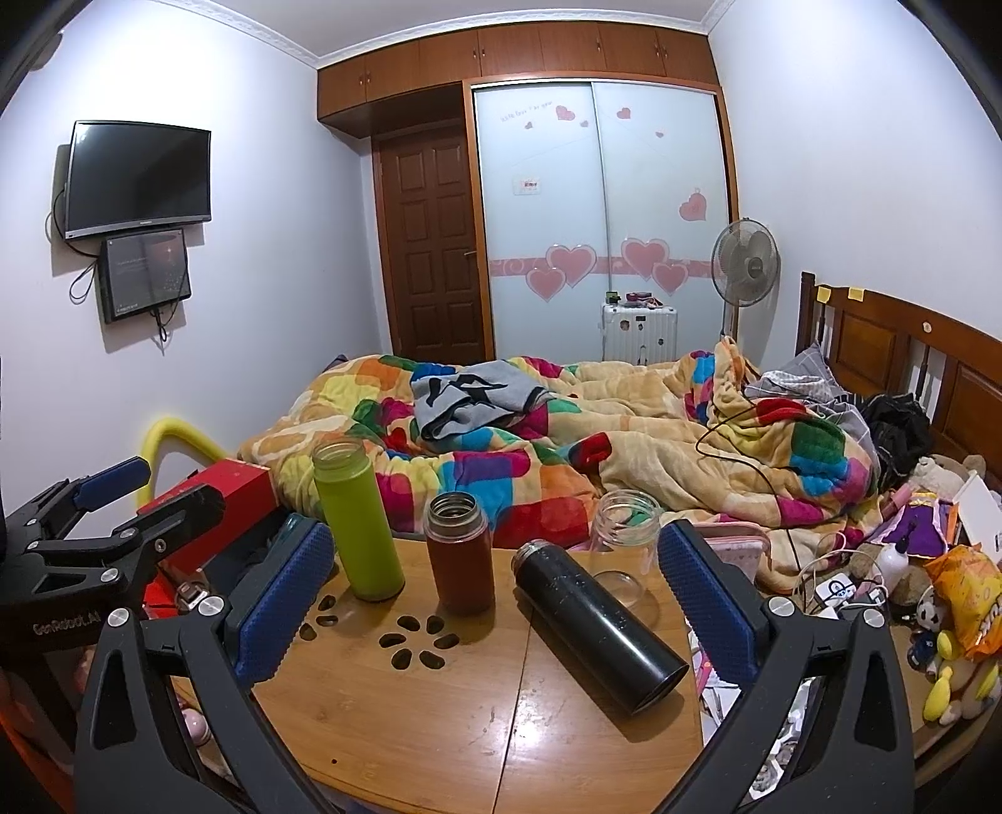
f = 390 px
Would a robot that believes the black flask at (599, 626) is further left than the lime green bottle at (359, 521) in this view be mistaken?
yes
If the lime green bottle at (359, 521) were packed so it is in the same image column as the black flask at (599, 626), would that mean pushing it right?
yes
